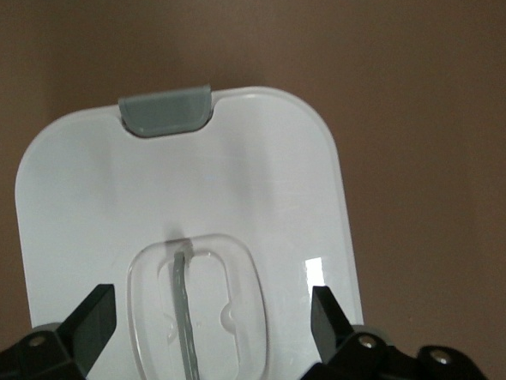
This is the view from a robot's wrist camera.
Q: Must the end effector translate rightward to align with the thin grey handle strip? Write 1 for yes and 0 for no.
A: 0
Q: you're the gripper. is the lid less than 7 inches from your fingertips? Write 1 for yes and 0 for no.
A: 1
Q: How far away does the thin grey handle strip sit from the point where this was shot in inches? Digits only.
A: 9.3
